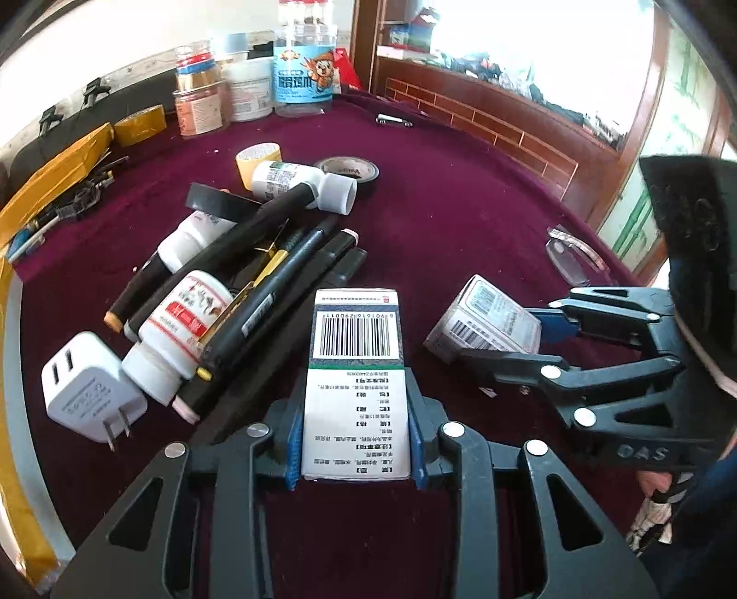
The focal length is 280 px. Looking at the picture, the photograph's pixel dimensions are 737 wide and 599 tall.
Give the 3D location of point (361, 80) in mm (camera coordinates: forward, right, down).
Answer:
(1218, 42, -1222)

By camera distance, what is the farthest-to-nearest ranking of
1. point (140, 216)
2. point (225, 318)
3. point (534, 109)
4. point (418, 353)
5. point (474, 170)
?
point (534, 109) → point (474, 170) → point (140, 216) → point (418, 353) → point (225, 318)

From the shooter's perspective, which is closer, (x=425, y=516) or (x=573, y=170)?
(x=425, y=516)

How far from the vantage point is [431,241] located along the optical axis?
0.206 meters

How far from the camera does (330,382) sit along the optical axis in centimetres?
9.4

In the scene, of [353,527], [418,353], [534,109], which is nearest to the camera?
[353,527]

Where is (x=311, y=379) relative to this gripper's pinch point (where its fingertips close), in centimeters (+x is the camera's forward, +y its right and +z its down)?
(-3.6, -1.5, -0.8)

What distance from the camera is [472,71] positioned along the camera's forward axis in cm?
71.7

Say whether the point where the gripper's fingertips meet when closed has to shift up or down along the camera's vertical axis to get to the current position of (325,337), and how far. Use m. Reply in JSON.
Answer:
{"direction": "up", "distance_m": 0.022}

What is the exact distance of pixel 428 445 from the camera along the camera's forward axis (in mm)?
72

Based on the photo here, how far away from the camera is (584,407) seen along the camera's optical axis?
0.070 meters

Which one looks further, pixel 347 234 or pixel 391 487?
pixel 347 234

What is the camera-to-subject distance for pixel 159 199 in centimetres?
22.2

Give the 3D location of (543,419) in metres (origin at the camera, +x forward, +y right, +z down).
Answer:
(0.123, 0.106, 0.066)

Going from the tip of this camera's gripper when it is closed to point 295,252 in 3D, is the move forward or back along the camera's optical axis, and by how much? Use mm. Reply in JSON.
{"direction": "forward", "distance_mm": 26}

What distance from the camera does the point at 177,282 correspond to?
132 millimetres

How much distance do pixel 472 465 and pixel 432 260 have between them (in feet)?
0.499

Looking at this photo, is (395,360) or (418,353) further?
(418,353)

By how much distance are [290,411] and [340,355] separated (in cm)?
2.7

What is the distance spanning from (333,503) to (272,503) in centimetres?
2.6

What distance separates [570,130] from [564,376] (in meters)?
0.910

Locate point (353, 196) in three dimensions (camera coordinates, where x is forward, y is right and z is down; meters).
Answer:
(0.209, -0.001, -0.082)

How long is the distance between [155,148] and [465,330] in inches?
18.88

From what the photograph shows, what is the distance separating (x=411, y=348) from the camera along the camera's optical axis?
148 millimetres

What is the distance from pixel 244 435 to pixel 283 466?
0.015 m

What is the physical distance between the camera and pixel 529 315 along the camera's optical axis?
0.413 ft

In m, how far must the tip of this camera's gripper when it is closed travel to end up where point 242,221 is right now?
0.110
